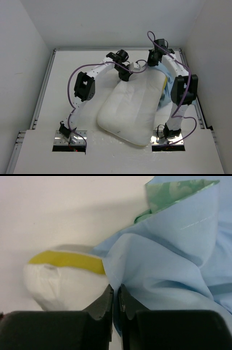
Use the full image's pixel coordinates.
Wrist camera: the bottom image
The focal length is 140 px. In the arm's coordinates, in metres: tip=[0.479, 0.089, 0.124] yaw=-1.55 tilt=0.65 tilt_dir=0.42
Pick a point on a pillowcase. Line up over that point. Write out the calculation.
Pillowcase: pixel (170, 270)
Spot straight below the gripper: (137, 258)
Error right in the picture ≈ 0.056 m
Error up in the picture ≈ 0.007 m (as if seen from straight overhead; perspective puts the point's pixel below the landing spot)
Picture right, in the arm's axes = (cos(yaw), sin(yaw)) = (cos(-1.55), sin(-1.55)) = (0.021, -1.000)
Picture up, in the arm's axes = (-sin(yaw), cos(yaw)) = (1.000, 0.021)
Move = error right × picture right + error up × picture up = 0.056 × (0.021, -1.000) + 0.007 × (1.000, 0.021) = (0.008, -0.056) m
Goal = tip + move = (0.479, 0.089) + (0.008, -0.056) = (0.487, 0.033) m
Distance to move = √(0.008² + (-0.056)²) = 0.057 m
Lined up before moving (within 0.02 m)? 0.057 ≥ 0.02, so no
